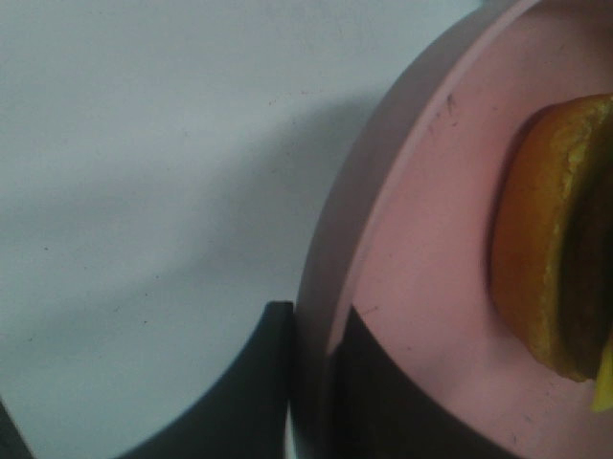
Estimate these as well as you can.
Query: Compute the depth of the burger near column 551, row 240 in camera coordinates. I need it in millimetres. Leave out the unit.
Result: 142
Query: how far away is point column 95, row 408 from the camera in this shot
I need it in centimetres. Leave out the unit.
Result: 24.2
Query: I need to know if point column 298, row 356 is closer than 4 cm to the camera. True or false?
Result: false
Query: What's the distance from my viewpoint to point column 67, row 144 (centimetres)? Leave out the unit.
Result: 21.2
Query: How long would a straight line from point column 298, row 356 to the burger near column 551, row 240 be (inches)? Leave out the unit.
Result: 3.5
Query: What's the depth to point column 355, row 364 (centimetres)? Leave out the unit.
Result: 8.5
